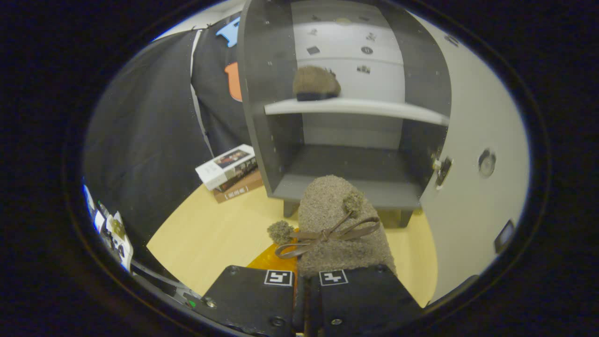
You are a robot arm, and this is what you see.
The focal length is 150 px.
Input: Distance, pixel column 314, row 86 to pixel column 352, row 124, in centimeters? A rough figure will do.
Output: 28cm.
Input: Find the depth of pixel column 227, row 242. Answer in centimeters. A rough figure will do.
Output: 35cm.
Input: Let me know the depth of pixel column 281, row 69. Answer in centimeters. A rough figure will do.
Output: 30cm.
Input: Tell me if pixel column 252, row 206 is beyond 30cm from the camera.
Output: Yep.
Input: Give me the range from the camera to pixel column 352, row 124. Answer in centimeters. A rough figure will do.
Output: 49cm.
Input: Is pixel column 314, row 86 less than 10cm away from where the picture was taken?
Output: Nope.
